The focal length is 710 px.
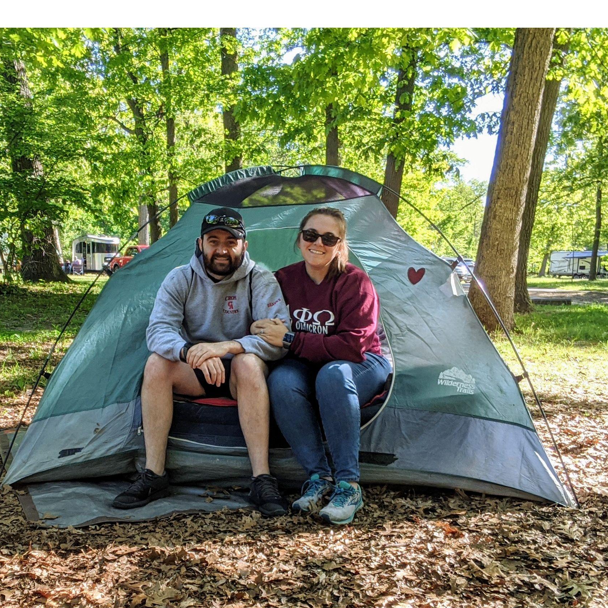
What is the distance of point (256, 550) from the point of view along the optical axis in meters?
3.00

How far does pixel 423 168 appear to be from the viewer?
41.4ft

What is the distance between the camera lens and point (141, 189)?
44.1 ft

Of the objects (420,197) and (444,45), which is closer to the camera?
(444,45)

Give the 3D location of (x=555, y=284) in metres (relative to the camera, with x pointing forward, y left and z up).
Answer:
(30.18, -10.33, 0.74)

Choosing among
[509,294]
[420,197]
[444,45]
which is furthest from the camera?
[420,197]

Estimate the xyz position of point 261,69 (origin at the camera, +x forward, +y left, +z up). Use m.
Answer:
(10.59, 0.64, 3.36)

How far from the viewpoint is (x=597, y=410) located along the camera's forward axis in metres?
5.51

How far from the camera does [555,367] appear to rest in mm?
7314

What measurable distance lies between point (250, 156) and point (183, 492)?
11.2 metres

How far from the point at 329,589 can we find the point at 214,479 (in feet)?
4.02

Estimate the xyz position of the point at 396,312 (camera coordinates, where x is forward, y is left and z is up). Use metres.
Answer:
(4.38, -0.56, -0.05)

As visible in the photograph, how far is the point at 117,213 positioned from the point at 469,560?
12.9 m

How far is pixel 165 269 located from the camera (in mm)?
4502

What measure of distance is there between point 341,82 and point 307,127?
2.34 meters

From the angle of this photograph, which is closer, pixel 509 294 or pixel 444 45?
pixel 509 294

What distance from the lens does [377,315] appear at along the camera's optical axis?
3935 millimetres

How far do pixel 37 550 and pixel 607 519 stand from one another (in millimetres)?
2701

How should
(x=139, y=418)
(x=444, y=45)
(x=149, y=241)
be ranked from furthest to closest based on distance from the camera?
(x=149, y=241)
(x=444, y=45)
(x=139, y=418)

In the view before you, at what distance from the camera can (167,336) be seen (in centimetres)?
365

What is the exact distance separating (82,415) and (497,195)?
4.98m

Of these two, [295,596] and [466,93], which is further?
[466,93]

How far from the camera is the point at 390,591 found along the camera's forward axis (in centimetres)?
271
